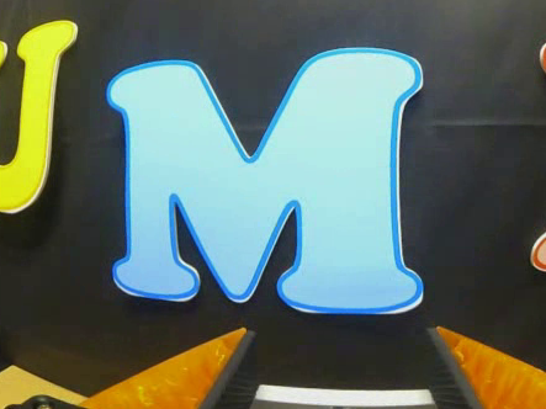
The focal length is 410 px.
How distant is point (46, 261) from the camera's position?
503 mm

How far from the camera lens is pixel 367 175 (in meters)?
0.353

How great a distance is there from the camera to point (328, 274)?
375mm

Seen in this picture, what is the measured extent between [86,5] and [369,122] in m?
0.413

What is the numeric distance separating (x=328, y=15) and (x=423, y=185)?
8.45 inches

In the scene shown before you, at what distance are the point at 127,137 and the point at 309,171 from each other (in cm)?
21.2

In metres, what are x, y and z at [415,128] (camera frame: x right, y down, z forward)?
(0.132, -0.079, 0.343)

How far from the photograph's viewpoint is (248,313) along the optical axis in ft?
1.384

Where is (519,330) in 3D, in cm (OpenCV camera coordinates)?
(28.0, 17.9, 37.7)

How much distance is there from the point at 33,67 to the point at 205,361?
20.52 inches

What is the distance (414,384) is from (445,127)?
0.346 meters

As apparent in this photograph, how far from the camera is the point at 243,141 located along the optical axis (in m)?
0.381

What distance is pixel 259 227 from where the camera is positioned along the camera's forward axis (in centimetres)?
38.6

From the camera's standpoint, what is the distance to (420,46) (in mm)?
331

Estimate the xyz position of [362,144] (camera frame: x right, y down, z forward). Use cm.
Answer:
(8.2, -6.2, 35.1)

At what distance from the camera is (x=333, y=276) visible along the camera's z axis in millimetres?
374

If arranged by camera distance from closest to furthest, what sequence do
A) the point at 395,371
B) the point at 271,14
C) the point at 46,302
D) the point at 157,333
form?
the point at 271,14, the point at 395,371, the point at 157,333, the point at 46,302

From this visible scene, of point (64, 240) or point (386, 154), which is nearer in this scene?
point (386, 154)

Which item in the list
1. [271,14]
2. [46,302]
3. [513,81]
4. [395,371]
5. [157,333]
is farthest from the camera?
[46,302]

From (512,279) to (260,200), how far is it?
0.924 ft

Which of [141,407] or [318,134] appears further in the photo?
[318,134]

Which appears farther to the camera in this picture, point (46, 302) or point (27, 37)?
point (46, 302)

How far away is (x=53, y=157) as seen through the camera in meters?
0.461
